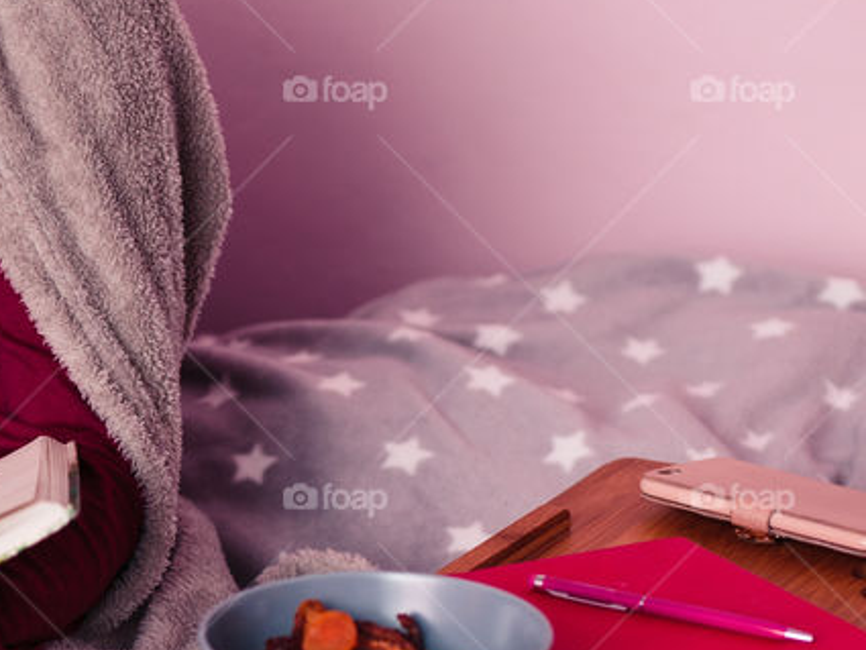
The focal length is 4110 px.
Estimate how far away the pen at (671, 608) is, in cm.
183.9
